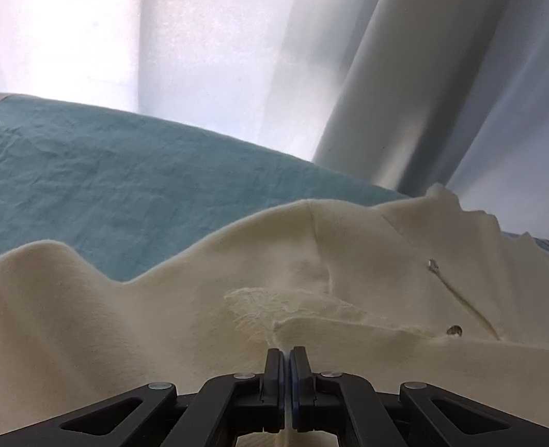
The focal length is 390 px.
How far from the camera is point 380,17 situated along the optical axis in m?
0.25

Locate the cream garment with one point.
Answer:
(75, 326)

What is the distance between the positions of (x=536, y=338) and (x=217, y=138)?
0.28 meters

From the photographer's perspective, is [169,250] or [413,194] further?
[413,194]

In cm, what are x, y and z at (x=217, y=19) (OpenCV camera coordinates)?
(-4.8, -17.3, 29.1)

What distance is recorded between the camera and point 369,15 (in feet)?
0.90

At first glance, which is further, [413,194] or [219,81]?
[413,194]

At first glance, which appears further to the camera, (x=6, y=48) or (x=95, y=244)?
(x=6, y=48)

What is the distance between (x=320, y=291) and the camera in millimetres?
194

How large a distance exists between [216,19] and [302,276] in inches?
9.00

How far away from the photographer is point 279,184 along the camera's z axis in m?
0.27

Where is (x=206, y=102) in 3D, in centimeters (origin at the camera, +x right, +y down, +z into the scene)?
(-6.3, -11.2, 34.2)

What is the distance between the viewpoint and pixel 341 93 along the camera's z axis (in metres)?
0.31

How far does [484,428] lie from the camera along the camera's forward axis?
2.67 inches

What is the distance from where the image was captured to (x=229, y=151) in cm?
28.8

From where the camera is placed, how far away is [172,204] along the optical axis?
23.9 cm

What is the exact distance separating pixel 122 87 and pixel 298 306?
0.29 m

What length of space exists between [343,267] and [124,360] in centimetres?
12.7
